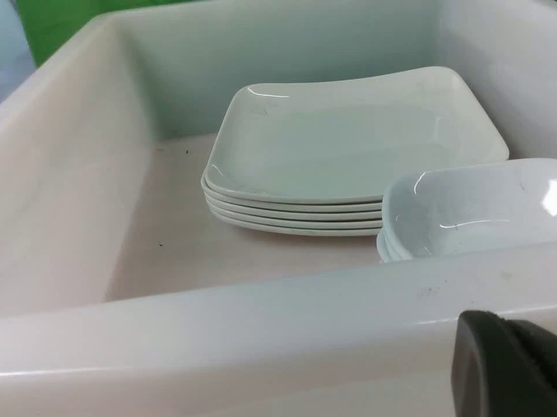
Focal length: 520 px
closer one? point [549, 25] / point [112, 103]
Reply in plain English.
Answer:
Measured from the camera, the closer of point [549, 25] and point [112, 103] is point [549, 25].
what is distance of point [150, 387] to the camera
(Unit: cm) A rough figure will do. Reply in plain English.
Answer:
Point [150, 387] lies at roughly 15cm from the camera.
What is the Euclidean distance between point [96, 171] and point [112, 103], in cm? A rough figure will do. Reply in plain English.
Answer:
A straight line from point [96, 171] to point [112, 103] would be 9cm long.
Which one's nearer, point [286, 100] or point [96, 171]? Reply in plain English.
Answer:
Between point [96, 171] and point [286, 100], the nearer to the camera turns out to be point [96, 171].
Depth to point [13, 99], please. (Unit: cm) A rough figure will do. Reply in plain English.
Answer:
The depth of point [13, 99] is 36cm.
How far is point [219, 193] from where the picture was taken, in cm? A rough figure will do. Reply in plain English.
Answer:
Point [219, 193] lies at roughly 41cm from the camera.
